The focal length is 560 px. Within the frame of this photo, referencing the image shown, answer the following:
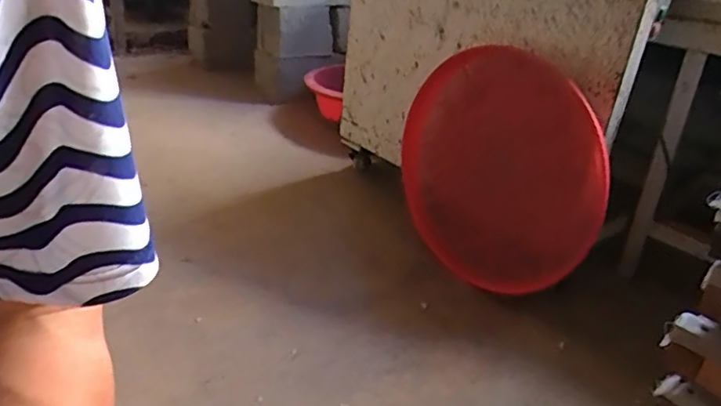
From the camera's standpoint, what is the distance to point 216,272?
1189 millimetres

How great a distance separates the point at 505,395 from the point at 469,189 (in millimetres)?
504

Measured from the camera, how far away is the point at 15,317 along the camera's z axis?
266mm

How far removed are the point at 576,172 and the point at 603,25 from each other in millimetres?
268

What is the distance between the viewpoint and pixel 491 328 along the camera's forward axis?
1.139 m

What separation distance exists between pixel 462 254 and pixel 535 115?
426 mm

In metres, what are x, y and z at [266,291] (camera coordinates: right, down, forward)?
(-0.194, 0.183, 1.140)

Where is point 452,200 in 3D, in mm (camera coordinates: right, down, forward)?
(220, -7, 1328)

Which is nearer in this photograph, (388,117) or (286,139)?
(388,117)

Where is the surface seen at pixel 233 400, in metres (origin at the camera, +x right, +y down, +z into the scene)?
(-0.200, 0.313, 0.878)

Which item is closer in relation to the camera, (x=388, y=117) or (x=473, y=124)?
(x=473, y=124)

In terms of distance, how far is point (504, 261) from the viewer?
127.6cm

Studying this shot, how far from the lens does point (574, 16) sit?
1005 millimetres

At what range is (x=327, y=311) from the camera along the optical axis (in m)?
1.111

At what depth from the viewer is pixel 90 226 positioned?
22.7 cm

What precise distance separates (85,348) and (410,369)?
2.432ft

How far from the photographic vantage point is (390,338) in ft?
3.333

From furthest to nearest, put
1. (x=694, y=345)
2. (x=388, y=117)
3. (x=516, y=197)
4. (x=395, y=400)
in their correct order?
(x=388, y=117)
(x=516, y=197)
(x=395, y=400)
(x=694, y=345)

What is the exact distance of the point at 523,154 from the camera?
113.8cm

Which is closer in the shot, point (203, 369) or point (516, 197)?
point (203, 369)

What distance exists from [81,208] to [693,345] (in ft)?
1.356

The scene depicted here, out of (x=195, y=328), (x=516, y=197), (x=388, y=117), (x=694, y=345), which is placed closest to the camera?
(x=694, y=345)

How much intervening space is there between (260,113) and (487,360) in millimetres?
1523
